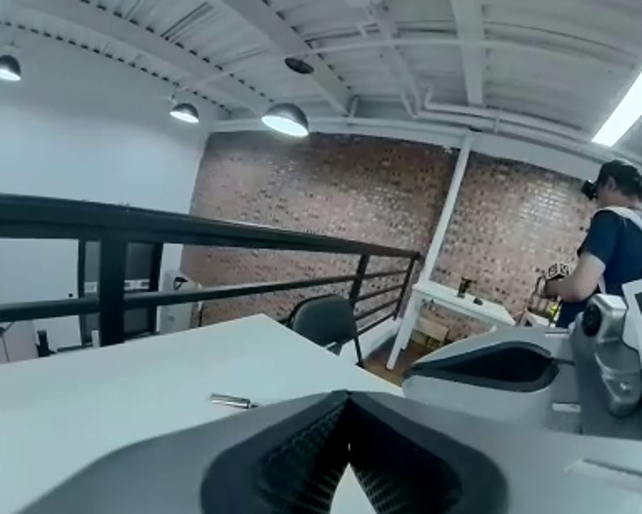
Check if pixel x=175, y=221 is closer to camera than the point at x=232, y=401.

no

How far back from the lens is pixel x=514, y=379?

0.13m

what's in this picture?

A wide-angle gripper view of a white table with a small metal object on it, next to a black railing, with a dark chair, a brick wall, hanging lamps and a person standing on the right.

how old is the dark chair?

Can't tell from the photo.

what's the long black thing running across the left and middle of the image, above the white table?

A black railing.

